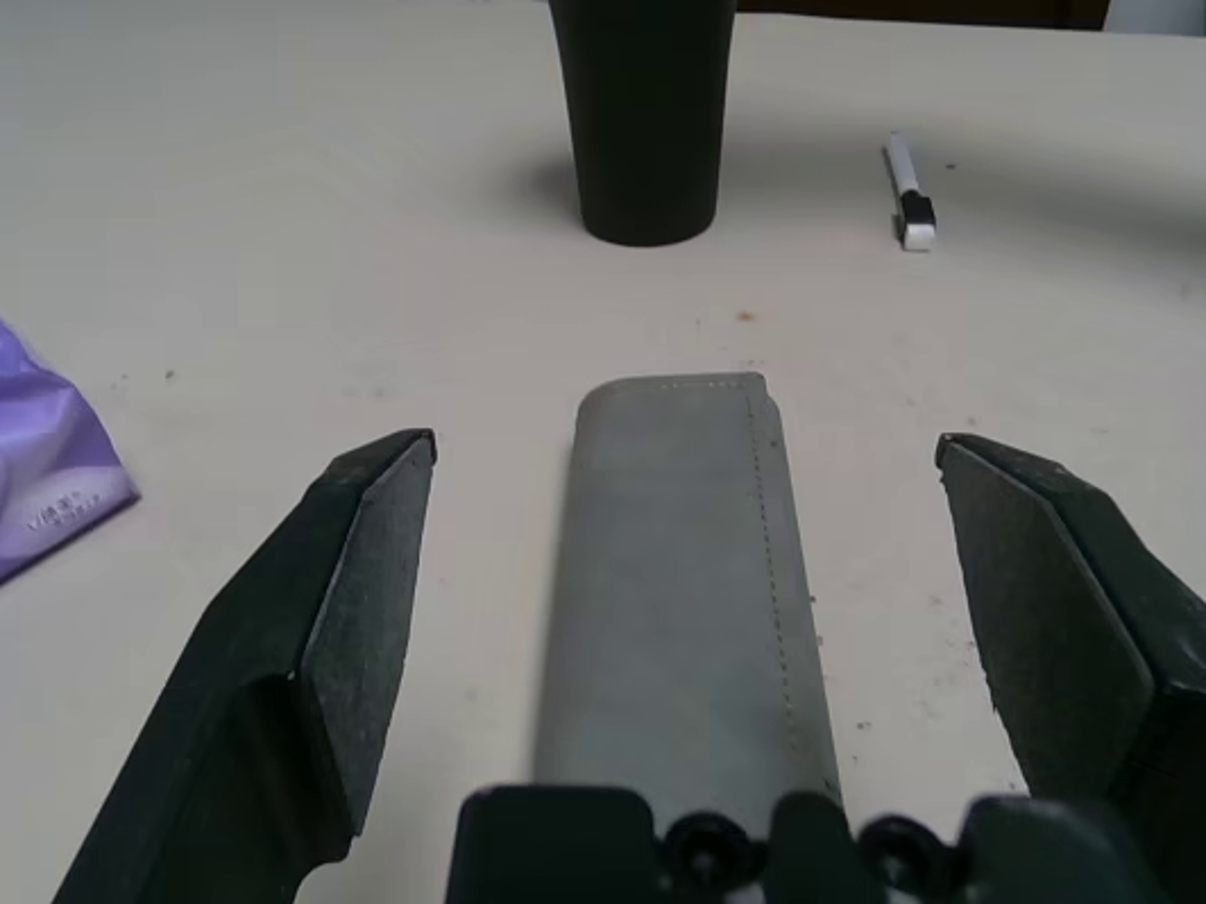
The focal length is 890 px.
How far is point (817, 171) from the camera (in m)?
0.434
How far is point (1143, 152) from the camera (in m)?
0.427
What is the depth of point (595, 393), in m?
0.256
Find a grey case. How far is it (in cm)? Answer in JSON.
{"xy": [683, 698], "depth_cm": 17.3}
